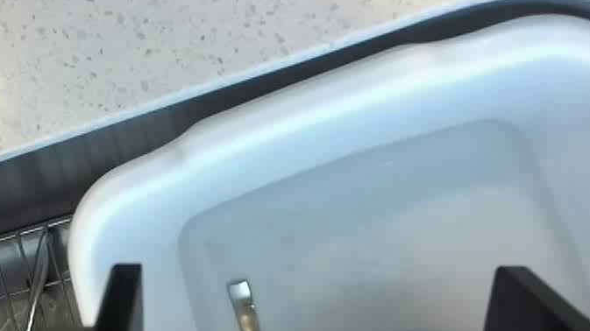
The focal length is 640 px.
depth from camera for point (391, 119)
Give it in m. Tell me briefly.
Looks like 0.386 metres.
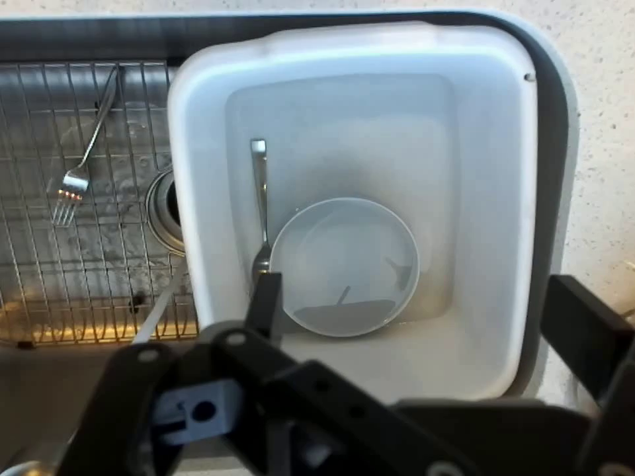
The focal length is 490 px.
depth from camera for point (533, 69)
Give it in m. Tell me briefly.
Looks like 0.394 metres.
